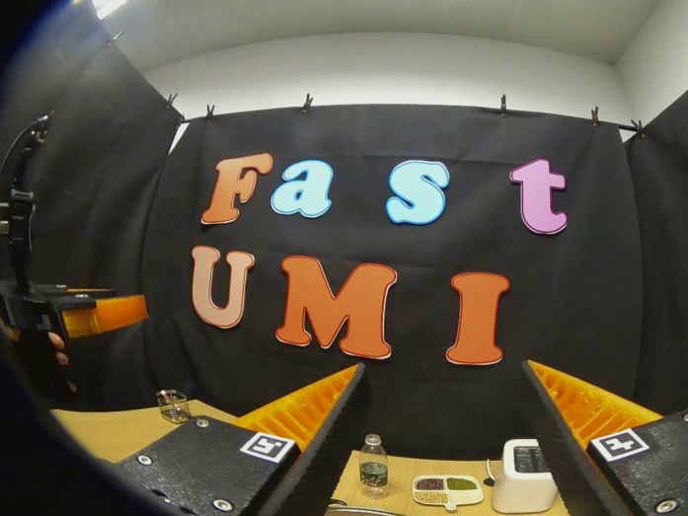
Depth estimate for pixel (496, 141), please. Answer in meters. 0.876
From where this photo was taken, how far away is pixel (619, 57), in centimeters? 134.5
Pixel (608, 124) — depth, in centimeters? 76.5
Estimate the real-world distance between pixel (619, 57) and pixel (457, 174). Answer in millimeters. 2469
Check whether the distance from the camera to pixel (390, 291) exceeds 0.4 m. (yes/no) yes
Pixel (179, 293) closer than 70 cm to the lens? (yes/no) no
